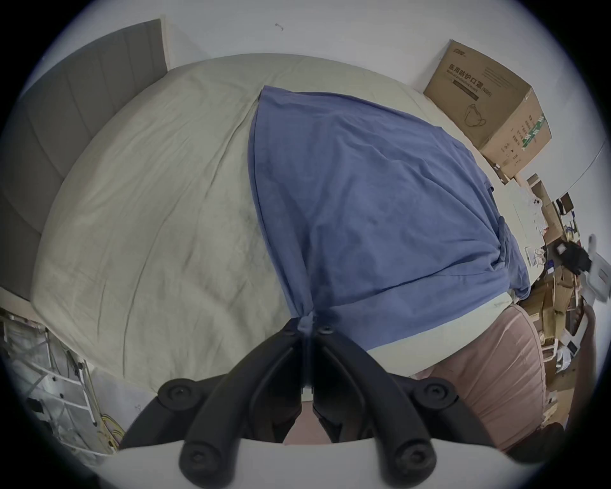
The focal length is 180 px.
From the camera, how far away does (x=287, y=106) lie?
0.27m

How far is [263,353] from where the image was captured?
7.0 cm

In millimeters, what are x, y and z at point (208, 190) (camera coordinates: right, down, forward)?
(-107, -61, 176)

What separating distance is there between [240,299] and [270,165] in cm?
15.4

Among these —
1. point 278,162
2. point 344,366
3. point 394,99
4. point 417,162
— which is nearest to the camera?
point 344,366

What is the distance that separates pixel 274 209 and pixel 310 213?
0.04 metres

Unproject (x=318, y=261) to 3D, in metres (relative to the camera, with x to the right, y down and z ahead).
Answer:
(0.012, 0.016, 0.178)

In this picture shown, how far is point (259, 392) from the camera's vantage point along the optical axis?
48 mm

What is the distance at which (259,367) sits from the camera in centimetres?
6.0

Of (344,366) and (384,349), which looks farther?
(384,349)

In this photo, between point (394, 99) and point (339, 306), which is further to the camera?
point (394, 99)

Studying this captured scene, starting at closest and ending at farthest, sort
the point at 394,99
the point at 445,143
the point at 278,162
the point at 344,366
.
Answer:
the point at 344,366
the point at 278,162
the point at 445,143
the point at 394,99

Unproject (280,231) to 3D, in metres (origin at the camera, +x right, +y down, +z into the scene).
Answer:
(-0.024, -0.013, 0.172)

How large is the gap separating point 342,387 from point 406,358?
15.6cm

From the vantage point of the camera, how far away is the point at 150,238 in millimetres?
146

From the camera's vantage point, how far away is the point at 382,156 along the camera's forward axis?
224 mm

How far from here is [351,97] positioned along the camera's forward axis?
0.32 meters

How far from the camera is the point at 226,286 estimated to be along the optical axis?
5.82 inches

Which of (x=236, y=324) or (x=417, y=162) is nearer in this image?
(x=236, y=324)

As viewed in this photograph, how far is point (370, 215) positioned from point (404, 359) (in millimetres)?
171

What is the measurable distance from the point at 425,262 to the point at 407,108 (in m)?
0.53

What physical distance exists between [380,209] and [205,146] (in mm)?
246

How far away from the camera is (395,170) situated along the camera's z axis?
0.694 ft
